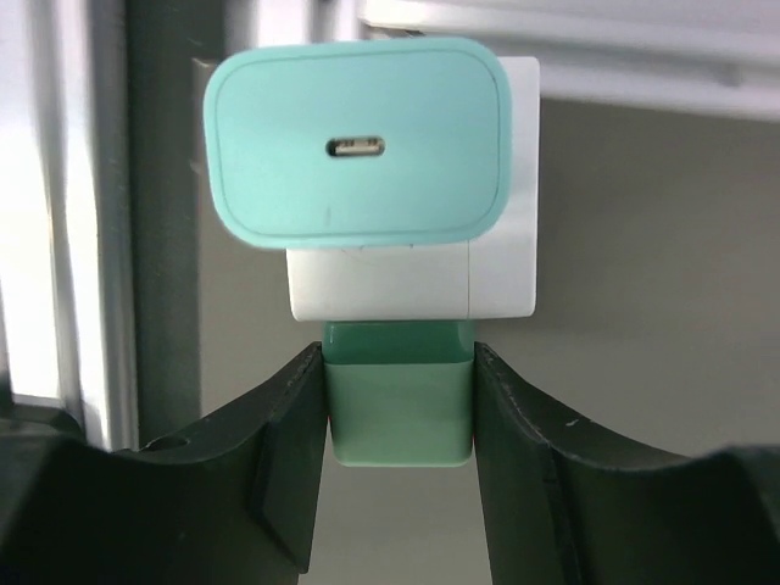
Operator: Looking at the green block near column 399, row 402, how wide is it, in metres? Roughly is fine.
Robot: 0.04 metres.
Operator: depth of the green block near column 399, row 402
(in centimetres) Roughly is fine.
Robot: 13 centimetres.
